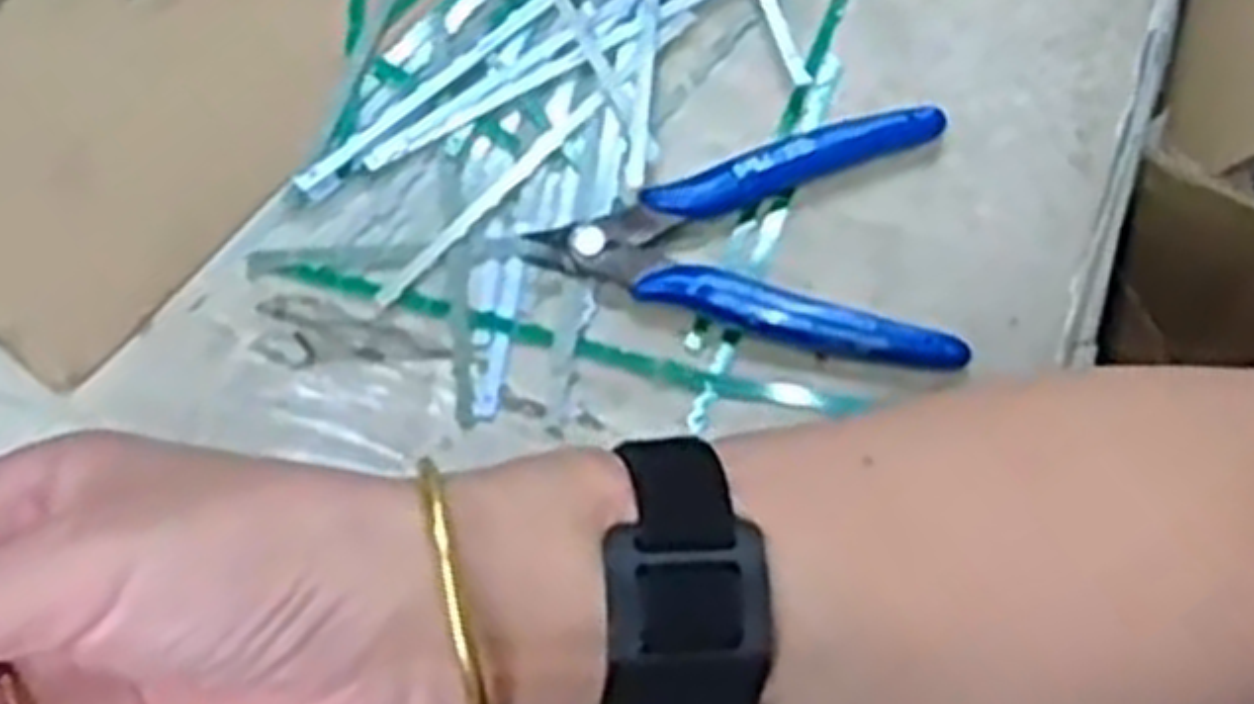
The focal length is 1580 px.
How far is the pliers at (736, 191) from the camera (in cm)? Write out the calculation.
Opposite edges: (520, 239), (971, 356)
True size across the view: about 13.1 cm
Size in the image = sqrt((971 - 520)^2 + (356 - 239)^2) = 466 px
Distance from the camera = focal length * true size / size in the image = 1580 * 13.1 / 466 = 44.4 cm
